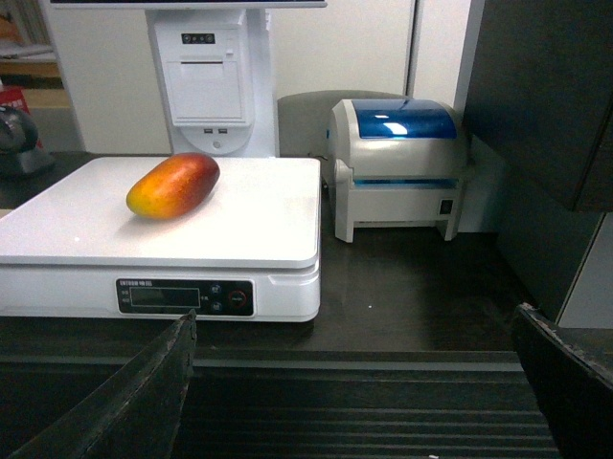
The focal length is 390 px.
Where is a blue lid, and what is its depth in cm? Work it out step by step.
Position in the image: (384, 119)
Edges: (357, 119), (451, 119)
Size in pixels = 451 − 357 = 94 px
Physical size ≈ 12.1 cm
Depth = focal length × physical size / size in pixels = 390 × 12.1 / 94 = 50.2 cm
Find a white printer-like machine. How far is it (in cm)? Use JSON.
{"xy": [395, 172], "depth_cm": 49.1}
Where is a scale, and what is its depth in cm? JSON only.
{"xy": [151, 279], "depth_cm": 36.0}
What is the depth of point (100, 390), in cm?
7.2
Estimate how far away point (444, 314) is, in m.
0.42
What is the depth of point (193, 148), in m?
0.67
